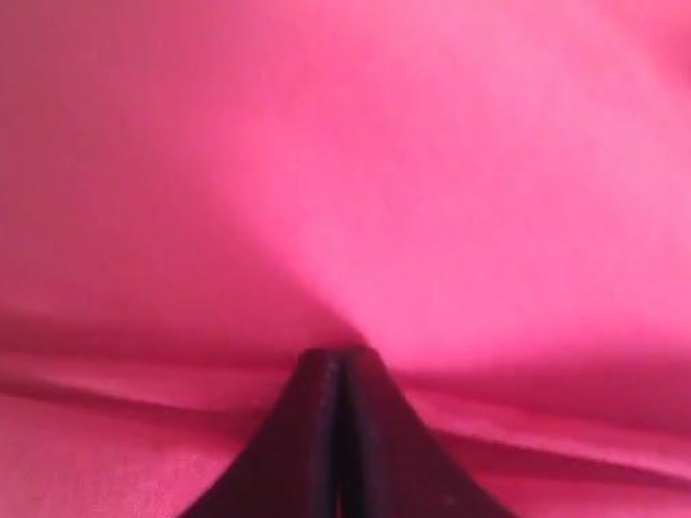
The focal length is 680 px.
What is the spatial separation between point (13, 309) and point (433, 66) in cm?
8.5

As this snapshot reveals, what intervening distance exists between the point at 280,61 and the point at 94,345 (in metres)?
0.061

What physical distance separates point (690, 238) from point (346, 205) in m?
0.058

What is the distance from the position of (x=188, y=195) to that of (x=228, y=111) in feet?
0.052

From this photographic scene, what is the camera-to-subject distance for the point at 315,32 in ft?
0.366

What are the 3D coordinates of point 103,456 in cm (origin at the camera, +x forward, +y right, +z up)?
(12.5, -4.4, -3.5)

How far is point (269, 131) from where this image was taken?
11.4 centimetres

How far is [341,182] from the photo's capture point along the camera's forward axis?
11.6cm

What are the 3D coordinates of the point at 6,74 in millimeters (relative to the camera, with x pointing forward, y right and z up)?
(111, -56, 31)

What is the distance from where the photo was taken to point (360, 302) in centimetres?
12.0

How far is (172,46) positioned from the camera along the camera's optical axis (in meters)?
0.111

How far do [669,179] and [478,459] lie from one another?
0.059 m

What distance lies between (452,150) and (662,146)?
0.035m

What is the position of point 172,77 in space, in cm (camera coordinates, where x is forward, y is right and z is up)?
(11.2, -2.9, 3.1)

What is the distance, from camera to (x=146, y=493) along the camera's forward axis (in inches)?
4.95

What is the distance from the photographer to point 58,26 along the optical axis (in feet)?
0.360

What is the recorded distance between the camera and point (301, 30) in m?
0.111

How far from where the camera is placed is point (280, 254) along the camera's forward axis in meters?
0.118
